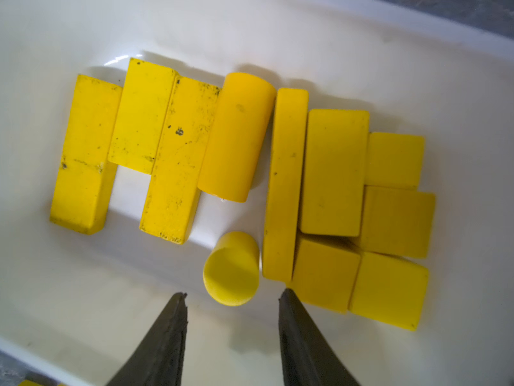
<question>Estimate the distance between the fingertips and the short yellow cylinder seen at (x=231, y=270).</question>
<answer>0.8 inches</answer>
